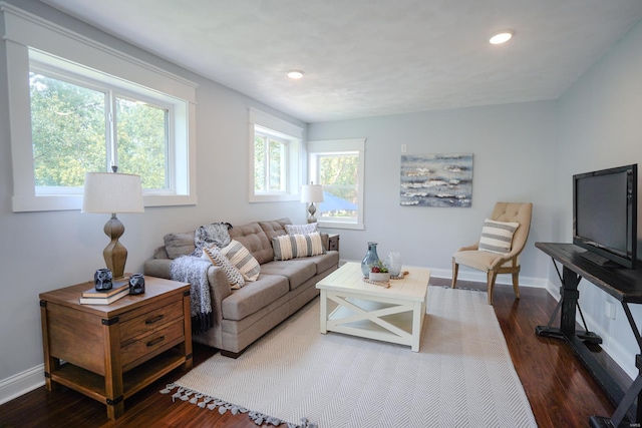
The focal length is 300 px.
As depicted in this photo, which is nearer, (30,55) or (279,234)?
(30,55)

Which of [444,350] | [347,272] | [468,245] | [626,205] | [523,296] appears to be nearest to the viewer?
[626,205]

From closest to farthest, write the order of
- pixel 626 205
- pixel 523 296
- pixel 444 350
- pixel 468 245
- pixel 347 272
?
1. pixel 626 205
2. pixel 444 350
3. pixel 347 272
4. pixel 523 296
5. pixel 468 245

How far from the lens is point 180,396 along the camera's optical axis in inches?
71.8

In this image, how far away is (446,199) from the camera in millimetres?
4371

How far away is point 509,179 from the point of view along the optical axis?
13.6 feet

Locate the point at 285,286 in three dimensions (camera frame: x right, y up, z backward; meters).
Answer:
(-0.33, -0.66, -2.79)

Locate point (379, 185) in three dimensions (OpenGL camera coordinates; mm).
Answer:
(929, 445, -4812)

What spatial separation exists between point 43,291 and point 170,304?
2.67ft

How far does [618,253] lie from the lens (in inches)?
74.4

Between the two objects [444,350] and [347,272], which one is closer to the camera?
[444,350]

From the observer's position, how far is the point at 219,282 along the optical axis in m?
2.22

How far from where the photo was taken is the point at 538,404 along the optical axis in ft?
5.84

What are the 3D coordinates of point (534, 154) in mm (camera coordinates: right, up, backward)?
(2803, 778, -3996)

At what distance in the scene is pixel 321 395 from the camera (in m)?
1.84

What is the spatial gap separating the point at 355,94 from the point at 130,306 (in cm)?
317

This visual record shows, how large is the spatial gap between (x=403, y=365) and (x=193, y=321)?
157 cm

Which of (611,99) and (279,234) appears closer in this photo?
(611,99)

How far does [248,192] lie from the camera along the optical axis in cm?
385

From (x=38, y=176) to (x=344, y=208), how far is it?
12.8ft

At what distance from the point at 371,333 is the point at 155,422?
1.58 m

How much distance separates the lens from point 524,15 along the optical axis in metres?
2.01

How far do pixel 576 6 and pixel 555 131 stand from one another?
240 centimetres
